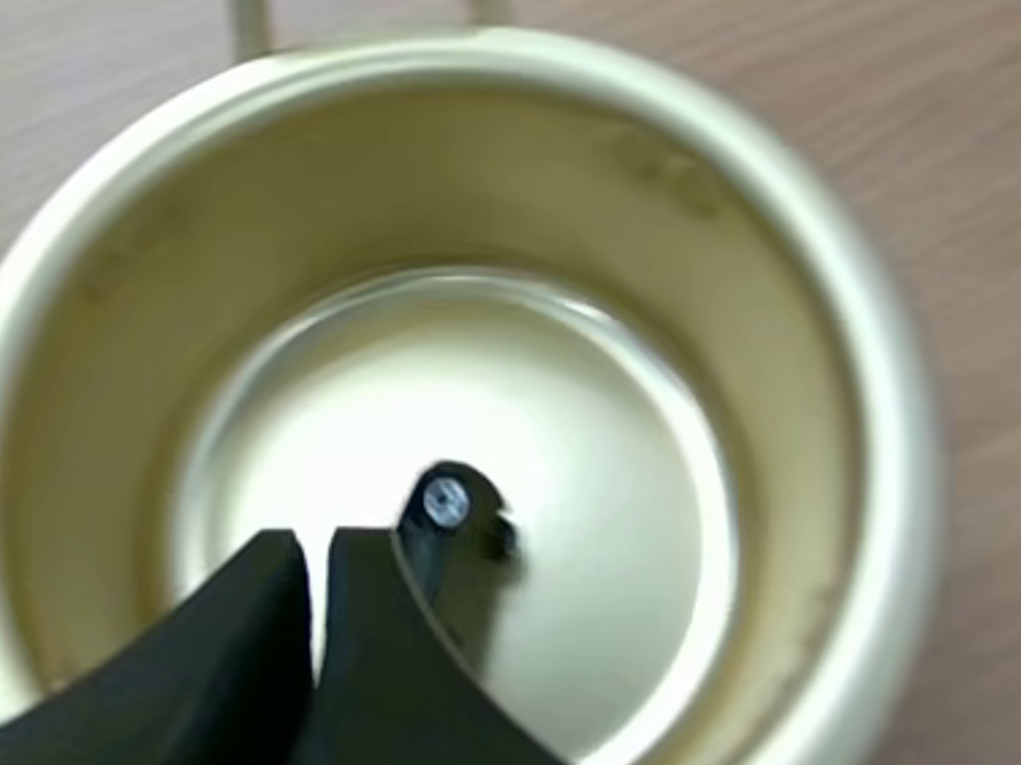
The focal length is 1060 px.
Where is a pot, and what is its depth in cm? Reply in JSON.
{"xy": [484, 242], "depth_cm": 23.7}
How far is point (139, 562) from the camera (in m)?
0.213
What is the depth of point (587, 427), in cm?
22.8
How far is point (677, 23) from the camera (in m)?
0.298
